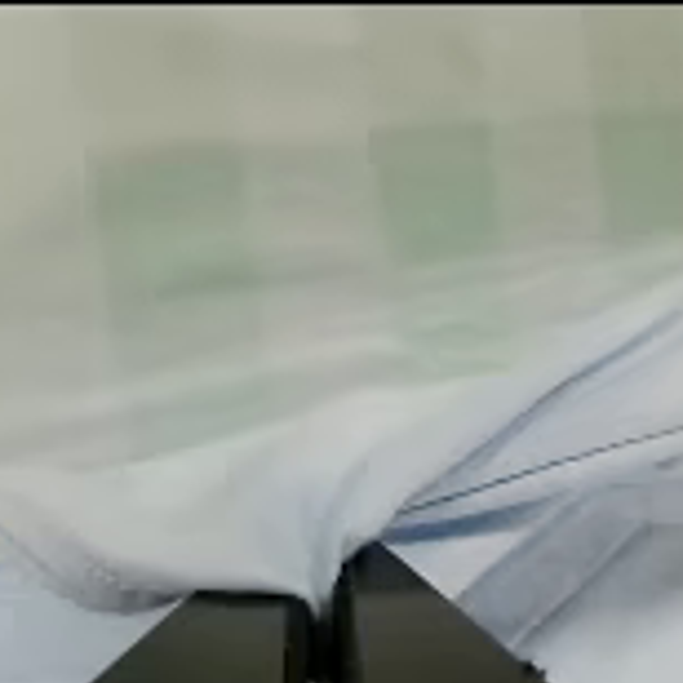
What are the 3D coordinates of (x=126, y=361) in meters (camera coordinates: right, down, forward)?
(-0.051, 0.005, 0.251)

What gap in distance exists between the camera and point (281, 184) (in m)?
0.271

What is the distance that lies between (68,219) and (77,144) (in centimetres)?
1.8

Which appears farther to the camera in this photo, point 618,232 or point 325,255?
point 618,232

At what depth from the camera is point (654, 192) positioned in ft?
1.072

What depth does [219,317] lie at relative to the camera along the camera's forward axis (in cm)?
26.2

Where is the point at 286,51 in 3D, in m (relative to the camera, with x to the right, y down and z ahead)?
(-0.014, -0.073, 0.273)

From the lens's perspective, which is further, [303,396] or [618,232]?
[618,232]

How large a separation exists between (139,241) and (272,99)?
5.1cm

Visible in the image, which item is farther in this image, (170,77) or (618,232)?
(618,232)

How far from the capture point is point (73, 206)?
0.247 metres

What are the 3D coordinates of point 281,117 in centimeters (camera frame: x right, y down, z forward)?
(-1.5, -5.6, 27.2)

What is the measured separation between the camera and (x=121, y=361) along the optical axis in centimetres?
25.0

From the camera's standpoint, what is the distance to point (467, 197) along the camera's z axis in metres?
0.296

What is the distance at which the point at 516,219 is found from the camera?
0.303 metres

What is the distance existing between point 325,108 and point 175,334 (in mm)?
72

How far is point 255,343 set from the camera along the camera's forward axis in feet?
0.872

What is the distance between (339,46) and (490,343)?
89 mm

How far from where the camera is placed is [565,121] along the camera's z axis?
1.025ft

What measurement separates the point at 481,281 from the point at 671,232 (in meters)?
0.073

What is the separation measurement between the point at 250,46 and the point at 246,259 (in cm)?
5.3
